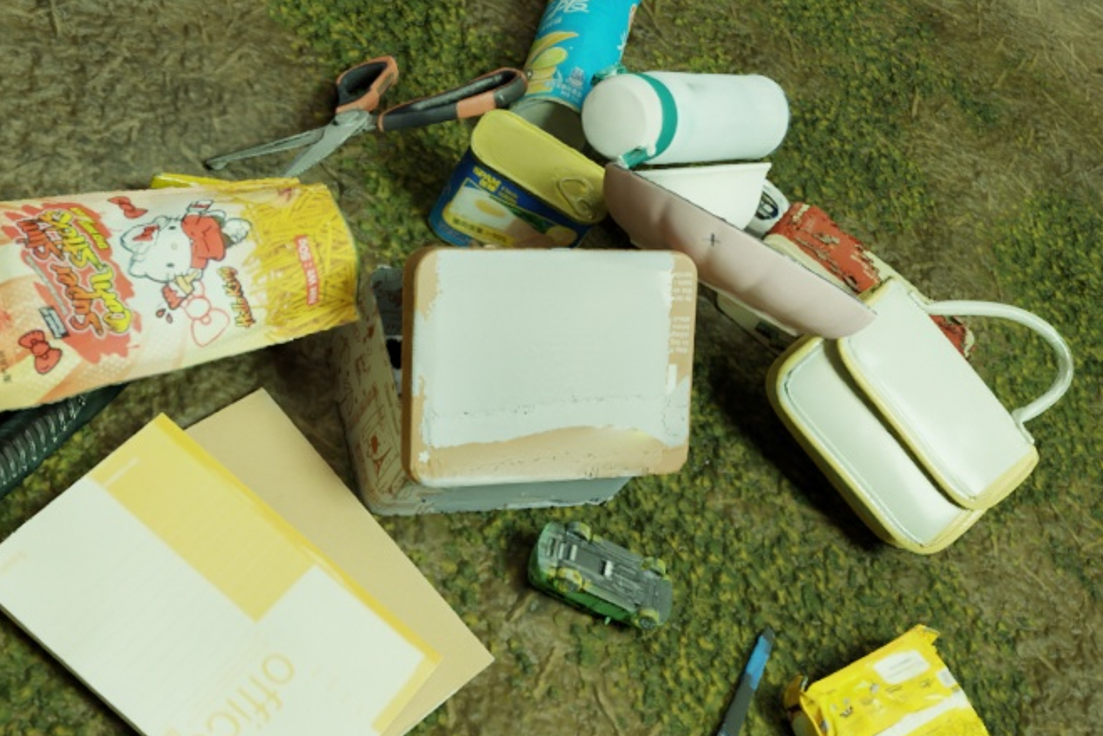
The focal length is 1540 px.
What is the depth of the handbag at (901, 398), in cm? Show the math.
Opposite edges: (837, 490), (1043, 319)
True size across the view: about 17.8 cm
Size in the image = sqrt((1043 - 837)^2 + (490 - 319)^2) = 268 px
Distance = focal length * true size / size in the image = 1540 * 17.8 / 268 = 102.3 cm
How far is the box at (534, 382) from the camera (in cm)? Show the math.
Opposite edges: (336, 380), (692, 380)
True size across the view: about 20.5 cm
Size in the image = 692 - 336 = 356 px
Distance = focal length * true size / size in the image = 1540 * 20.5 / 356 = 88.7 cm
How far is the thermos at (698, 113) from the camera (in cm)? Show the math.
Opposite edges: (581, 121), (789, 116)
True size across the view: about 15.2 cm
Size in the image = sqrt((789 - 581)^2 + (121 - 116)^2) = 208 px
Distance = focal length * true size / size in the image = 1540 * 15.2 / 208 = 112.5 cm
